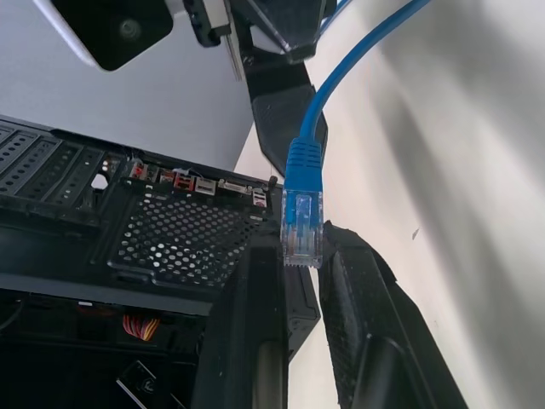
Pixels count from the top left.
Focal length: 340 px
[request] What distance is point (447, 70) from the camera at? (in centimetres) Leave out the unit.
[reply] 17.8
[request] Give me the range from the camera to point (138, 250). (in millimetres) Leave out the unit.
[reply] 272
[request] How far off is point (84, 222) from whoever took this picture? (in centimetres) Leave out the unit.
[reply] 27.2
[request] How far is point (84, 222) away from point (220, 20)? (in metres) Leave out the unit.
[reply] 0.208
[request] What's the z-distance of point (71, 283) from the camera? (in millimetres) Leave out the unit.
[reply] 234
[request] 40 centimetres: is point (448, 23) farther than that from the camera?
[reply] No
